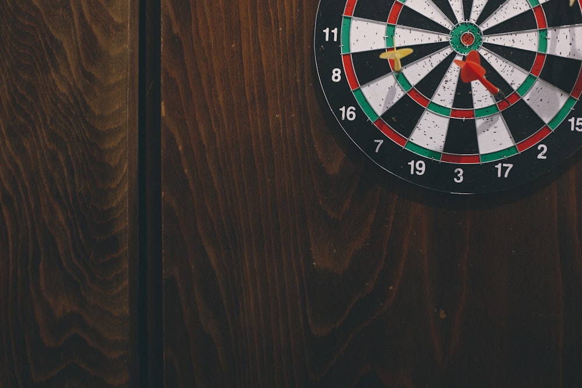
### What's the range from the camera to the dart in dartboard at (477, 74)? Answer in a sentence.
The dart in dartboard at (477, 74) appears at a camera distance of 100.1 cm.

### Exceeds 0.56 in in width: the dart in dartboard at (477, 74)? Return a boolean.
true

